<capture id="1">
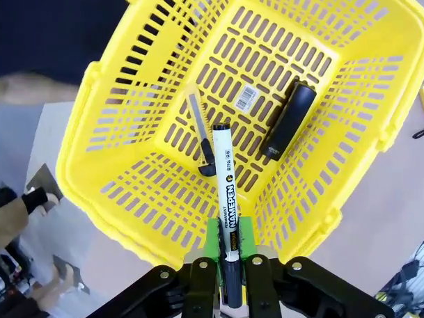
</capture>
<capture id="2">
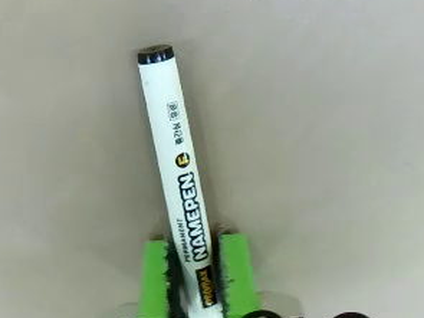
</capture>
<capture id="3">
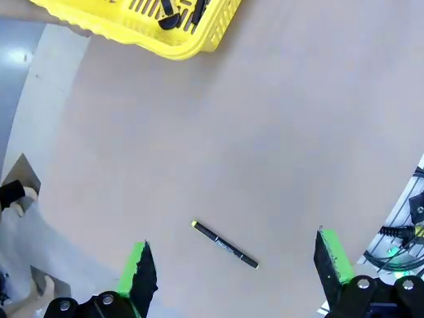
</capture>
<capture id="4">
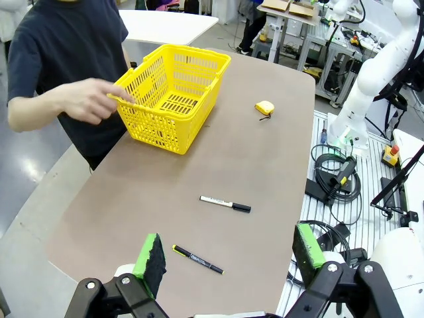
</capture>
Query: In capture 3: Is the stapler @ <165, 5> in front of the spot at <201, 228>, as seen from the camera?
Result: Yes
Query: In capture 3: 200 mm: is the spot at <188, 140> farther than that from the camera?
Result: Yes
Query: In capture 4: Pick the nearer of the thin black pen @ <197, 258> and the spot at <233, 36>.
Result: Of the thin black pen @ <197, 258> and the spot at <233, 36>, the camera is closer to the thin black pen @ <197, 258>.
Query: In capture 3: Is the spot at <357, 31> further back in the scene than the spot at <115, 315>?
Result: Yes
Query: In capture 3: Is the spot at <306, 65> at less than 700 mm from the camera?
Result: Yes
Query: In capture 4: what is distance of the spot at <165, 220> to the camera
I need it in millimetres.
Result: From where the picture was taken, the spot at <165, 220> is about 585 mm away.
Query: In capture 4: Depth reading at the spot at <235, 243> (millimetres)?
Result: The camera sees the spot at <235, 243> at a depth of 558 mm.
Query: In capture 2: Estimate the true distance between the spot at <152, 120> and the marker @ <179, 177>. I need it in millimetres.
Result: The spot at <152, 120> and the marker @ <179, 177> sit about 18 mm from each other.
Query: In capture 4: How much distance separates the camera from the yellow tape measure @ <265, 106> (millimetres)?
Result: The yellow tape measure @ <265, 106> sits 853 mm from the camera.
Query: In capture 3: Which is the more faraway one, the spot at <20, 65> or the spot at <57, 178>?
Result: Between the spot at <20, 65> and the spot at <57, 178>, the more distant from the lens is the spot at <20, 65>.
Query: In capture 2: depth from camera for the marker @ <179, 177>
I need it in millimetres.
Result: The scene depth at the marker @ <179, 177> is 142 mm.
